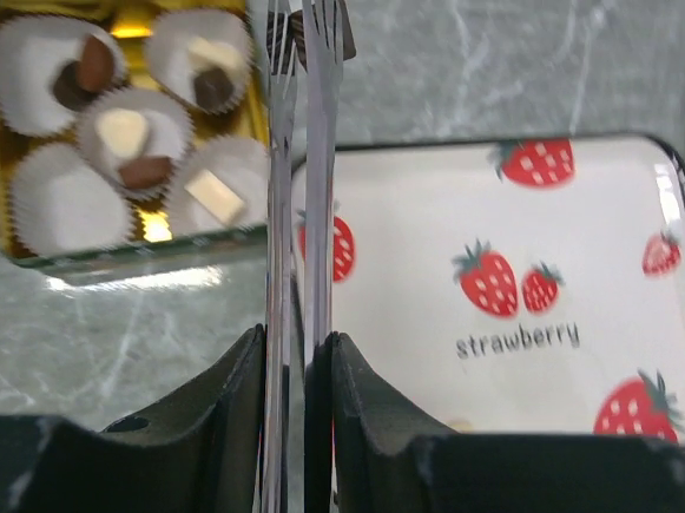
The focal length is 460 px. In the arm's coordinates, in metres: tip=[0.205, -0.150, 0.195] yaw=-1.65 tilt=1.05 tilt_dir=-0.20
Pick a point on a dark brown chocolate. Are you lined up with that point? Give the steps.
Dark brown chocolate: pixel (76, 99)
Going straight down, the gripper lands at: (300, 340)
Offset right in the picture ≈ -0.130 m
Offset up in the picture ≈ 0.165 m
Picture right, in the arm's axes = (cos(yaw), sin(yaw)) = (cos(-1.65), sin(-1.65)) = (-0.079, -0.997)
Picture up, in the arm's axes = (-sin(yaw), cos(yaw)) = (0.997, -0.079)
Move = offset right · picture right + offset up · picture up = -0.130 · (-0.079, -0.997) + 0.165 · (0.997, -0.079) = (0.175, 0.117) m
New position = tip + move = (0.205, -0.150) + (0.175, 0.117) = (0.380, -0.033) m
Length of the move = √(0.175² + 0.117²) = 0.211 m
Lined up (within 0.02 m)? 0.211 ≥ 0.02, so no
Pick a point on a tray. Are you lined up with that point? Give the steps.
Tray: pixel (494, 344)
Going straight down, the gripper lands at: (300, 340)
Offset right in the picture ≈ 0.182 m
Offset up in the picture ≈ 0.006 m
Picture right, in the arm's axes = (cos(yaw), sin(yaw)) = (cos(-1.65), sin(-1.65)) = (-0.079, -0.997)
Picture up, in the arm's axes = (-sin(yaw), cos(yaw)) = (0.997, -0.079)
Move = offset right · picture right + offset up · picture up = 0.182 · (-0.079, -0.997) + 0.006 · (0.997, -0.079) = (-0.008, -0.182) m
New position = tip + move = (0.205, -0.150) + (-0.008, -0.182) = (0.197, -0.332) m
Length of the move = √((-0.008)² + (-0.182)²) = 0.182 m
Lined up (within 0.02 m)? 0.182 ≥ 0.02, so no
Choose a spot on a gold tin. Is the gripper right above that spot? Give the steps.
Gold tin: pixel (127, 20)
Going straight down, the gripper lands at: (300, 340)
Offset right in the picture ≈ -0.101 m
Offset up in the picture ≈ 0.226 m
Picture right, in the arm's axes = (cos(yaw), sin(yaw)) = (cos(-1.65), sin(-1.65)) = (-0.079, -0.997)
Picture up, in the arm's axes = (-sin(yaw), cos(yaw)) = (0.997, -0.079)
Move = offset right · picture right + offset up · picture up = -0.101 · (-0.079, -0.997) + 0.226 · (0.997, -0.079) = (0.233, 0.083) m
New position = tip + move = (0.205, -0.150) + (0.233, 0.083) = (0.438, -0.067) m
Length of the move = √(0.233² + 0.083²) = 0.247 m
Lined up (within 0.02 m)? 0.247 ≥ 0.02, so no
